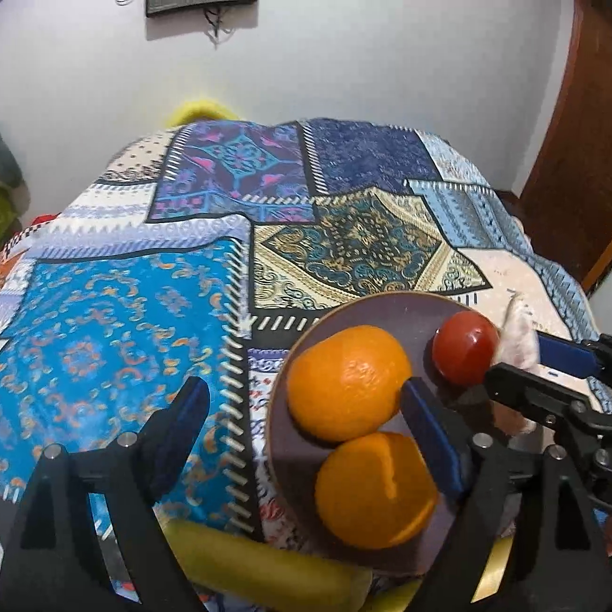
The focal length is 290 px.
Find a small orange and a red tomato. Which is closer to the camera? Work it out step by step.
Small orange: pixel (345, 383), depth ≈ 12.4 cm
Red tomato: pixel (463, 349), depth ≈ 15.7 cm
Comparison: 12.4 < 15.7
Closer to the camera: small orange
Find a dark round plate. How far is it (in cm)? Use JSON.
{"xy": [413, 317], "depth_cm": 20.0}
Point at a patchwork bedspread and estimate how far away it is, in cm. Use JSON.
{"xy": [217, 238], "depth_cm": 26.1}
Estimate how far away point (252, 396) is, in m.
0.17
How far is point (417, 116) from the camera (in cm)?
112.1
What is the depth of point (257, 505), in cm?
12.9
